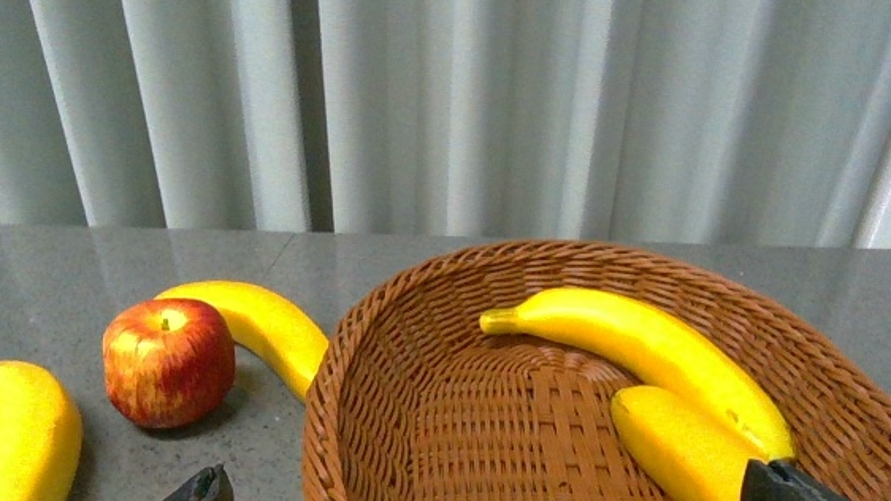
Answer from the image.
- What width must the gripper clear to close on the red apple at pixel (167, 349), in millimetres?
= 67
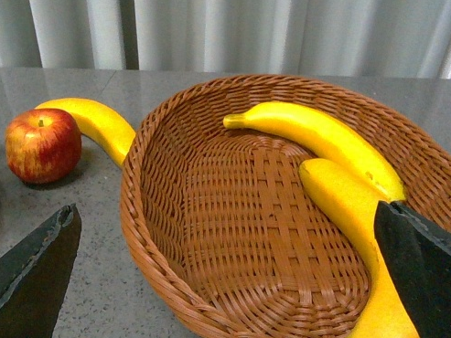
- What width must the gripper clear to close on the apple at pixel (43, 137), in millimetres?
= 68
